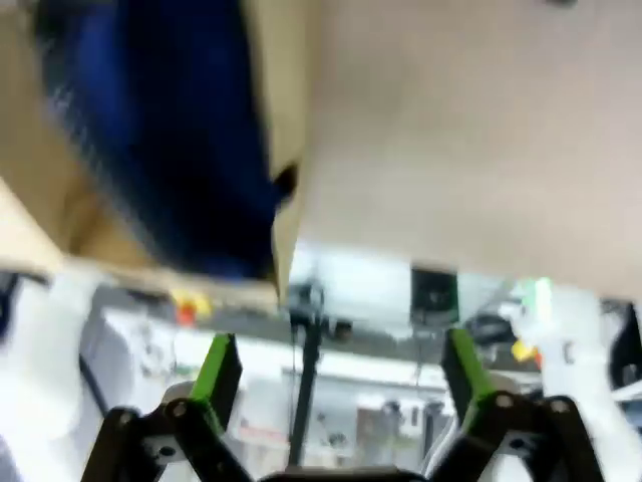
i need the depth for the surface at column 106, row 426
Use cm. 8.2 centimeters
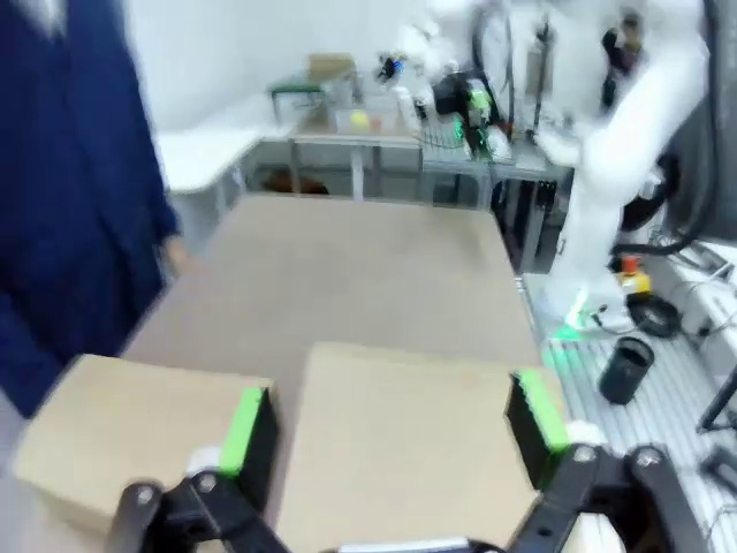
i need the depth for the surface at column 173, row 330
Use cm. 57.2 centimeters
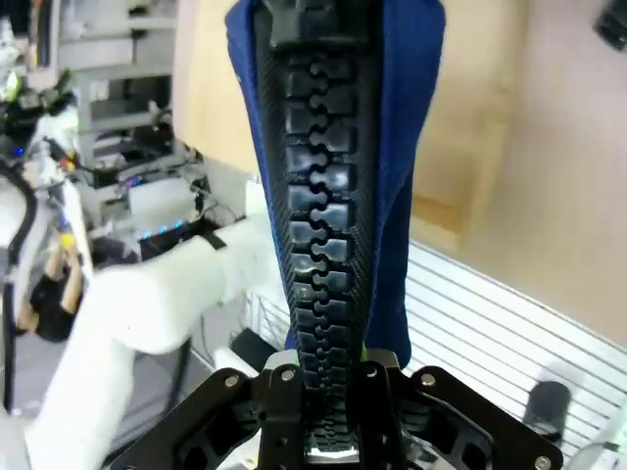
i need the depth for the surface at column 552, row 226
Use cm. 28.3 centimeters
